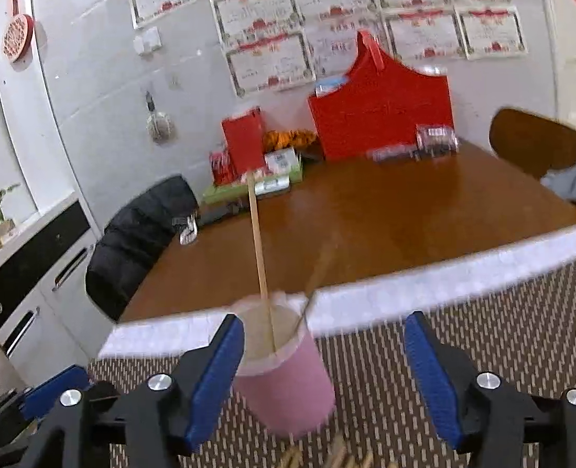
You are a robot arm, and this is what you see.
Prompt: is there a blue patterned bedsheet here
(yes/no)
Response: No

Prompt: Estimate the real-world distance between the surface at (433, 187) and the red box seen at (243, 139). Use a full sentence.
Response: The straight-line distance between the surface at (433, 187) and the red box seen at (243, 139) is 586 millimetres.

Prompt: Distance of the surface at (56, 246) relative to the surface at (487, 401)? Use a full sentence.
Response: The distance separating the surface at (487, 401) and the surface at (56, 246) is roughly 1389 millimetres.

